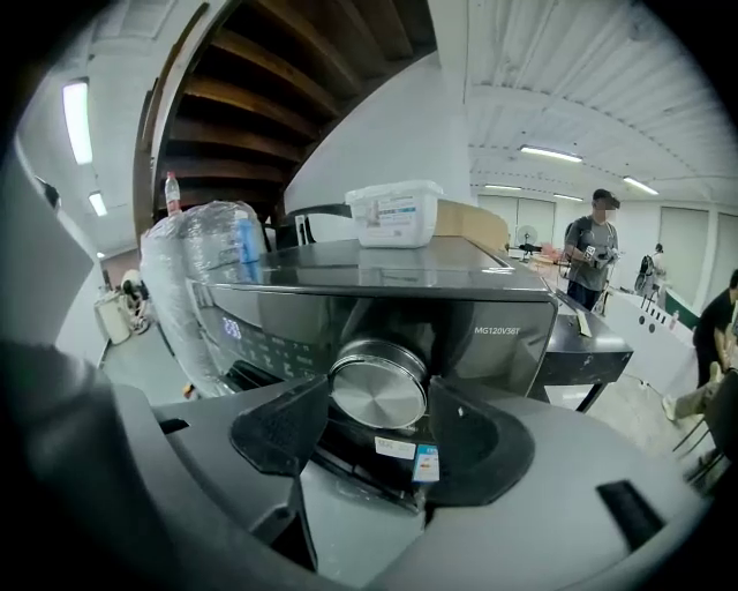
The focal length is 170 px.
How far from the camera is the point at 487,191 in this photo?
4551 millimetres

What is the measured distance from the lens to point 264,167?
123.0 cm

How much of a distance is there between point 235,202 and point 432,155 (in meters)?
1.440

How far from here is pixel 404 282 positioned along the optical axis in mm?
100

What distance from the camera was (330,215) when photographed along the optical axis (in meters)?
1.056

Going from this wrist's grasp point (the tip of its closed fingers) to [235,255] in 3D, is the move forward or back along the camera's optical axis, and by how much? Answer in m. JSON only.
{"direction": "forward", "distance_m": 0.510}

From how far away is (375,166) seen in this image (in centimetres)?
128.0

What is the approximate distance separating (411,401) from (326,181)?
1792 millimetres

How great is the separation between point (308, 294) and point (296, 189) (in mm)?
1938

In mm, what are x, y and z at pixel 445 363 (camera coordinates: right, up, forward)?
(44, -45, 103)

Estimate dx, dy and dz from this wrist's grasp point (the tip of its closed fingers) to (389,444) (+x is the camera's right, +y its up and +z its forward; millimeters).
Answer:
(18, -75, 12)

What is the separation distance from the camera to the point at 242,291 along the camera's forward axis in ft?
0.387

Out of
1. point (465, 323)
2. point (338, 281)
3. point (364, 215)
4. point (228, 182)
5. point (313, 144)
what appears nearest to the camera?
point (465, 323)

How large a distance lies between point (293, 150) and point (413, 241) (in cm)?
176.3

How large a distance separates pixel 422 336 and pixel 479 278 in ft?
0.161

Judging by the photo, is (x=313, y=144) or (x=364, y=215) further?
(x=313, y=144)

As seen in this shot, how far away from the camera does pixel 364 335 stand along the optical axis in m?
0.099

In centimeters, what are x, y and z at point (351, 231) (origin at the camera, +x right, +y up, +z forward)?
(-17.4, 42.8, 115.9)

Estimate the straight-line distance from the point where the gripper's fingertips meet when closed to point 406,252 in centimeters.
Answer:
12.0

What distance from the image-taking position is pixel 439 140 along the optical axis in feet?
3.664

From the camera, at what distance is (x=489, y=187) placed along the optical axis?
4389mm

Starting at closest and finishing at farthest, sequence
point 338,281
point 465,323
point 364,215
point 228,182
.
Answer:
point 465,323, point 338,281, point 364,215, point 228,182

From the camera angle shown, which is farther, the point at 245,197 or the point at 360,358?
the point at 245,197

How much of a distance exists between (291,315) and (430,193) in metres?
0.234

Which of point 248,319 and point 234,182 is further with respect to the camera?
point 234,182

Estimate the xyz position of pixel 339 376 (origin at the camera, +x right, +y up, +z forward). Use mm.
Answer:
(-21, -49, 95)

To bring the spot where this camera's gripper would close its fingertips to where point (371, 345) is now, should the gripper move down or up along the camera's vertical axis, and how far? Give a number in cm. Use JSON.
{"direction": "up", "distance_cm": 2.3}
